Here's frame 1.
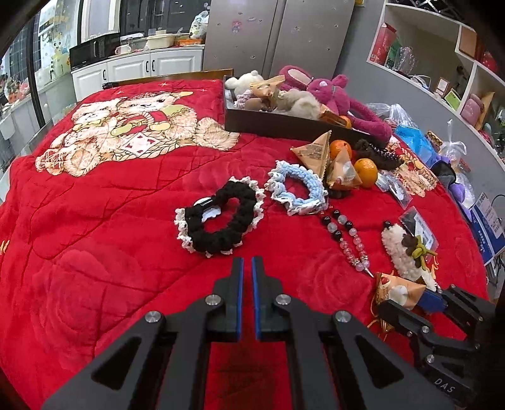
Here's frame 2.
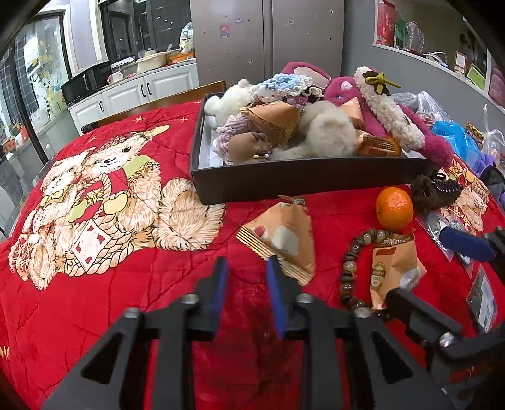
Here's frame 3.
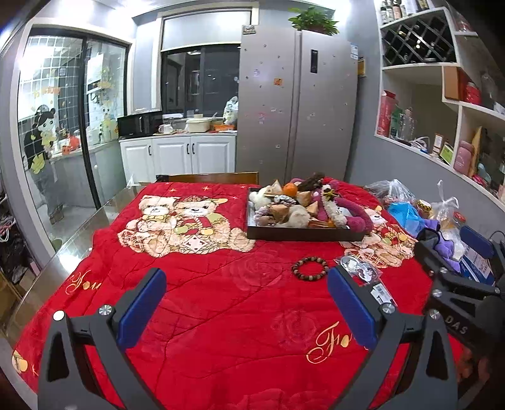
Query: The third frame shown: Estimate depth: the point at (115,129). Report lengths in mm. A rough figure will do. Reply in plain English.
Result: The distance between the lens and the point at (115,129) is 1769 millimeters.
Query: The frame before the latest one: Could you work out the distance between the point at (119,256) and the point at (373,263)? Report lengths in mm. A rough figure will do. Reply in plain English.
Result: The point at (119,256) and the point at (373,263) are 194 millimeters apart.
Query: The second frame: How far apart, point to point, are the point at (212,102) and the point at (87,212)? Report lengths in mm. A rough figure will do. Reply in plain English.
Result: In the real scene, the point at (212,102) and the point at (87,212) are separated by 201 millimeters, point to point.
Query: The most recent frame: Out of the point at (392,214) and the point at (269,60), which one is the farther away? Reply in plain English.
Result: Between the point at (392,214) and the point at (269,60), the greater distance from the camera belongs to the point at (269,60).
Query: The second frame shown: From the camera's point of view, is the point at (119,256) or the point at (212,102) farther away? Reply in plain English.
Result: Given the point at (212,102) and the point at (119,256), the farther one from the lens is the point at (212,102).
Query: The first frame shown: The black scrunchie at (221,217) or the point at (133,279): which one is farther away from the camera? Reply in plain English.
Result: From the camera's viewpoint, the farther of the black scrunchie at (221,217) and the point at (133,279) is the black scrunchie at (221,217).
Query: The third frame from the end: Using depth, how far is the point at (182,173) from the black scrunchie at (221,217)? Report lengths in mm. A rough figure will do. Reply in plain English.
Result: The distance separating the point at (182,173) and the black scrunchie at (221,217) is roughly 71 millimeters.
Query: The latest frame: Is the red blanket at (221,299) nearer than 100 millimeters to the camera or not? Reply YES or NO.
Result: NO.
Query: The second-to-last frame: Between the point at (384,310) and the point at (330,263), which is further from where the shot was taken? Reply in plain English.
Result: Of the point at (330,263) and the point at (384,310), the more remote from the camera is the point at (330,263).
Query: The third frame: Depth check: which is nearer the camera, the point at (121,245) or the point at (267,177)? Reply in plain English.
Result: For the point at (121,245) versus the point at (267,177), closer to the camera is the point at (121,245).
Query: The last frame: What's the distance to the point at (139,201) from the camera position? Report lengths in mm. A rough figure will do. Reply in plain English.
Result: In camera coordinates, the point at (139,201) has a depth of 575 millimeters.
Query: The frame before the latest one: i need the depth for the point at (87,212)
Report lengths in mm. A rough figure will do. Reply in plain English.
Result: Along the camera's viewing axis, the point at (87,212) is 163 millimeters out.
